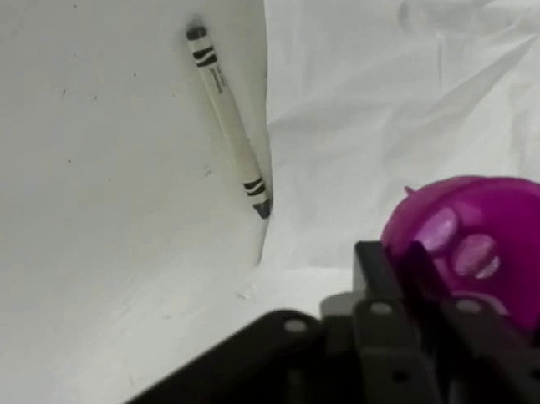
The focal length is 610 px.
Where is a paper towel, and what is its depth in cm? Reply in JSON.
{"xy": [496, 64], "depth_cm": 25.4}
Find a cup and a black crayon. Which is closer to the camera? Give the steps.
Cup: pixel (533, 239), depth ≈ 18.5 cm
Black crayon: pixel (227, 123), depth ≈ 26.5 cm
Depths: 18.5 < 26.5
Closer: cup
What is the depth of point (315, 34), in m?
0.248
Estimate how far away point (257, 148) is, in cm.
27.1
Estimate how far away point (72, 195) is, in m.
0.281
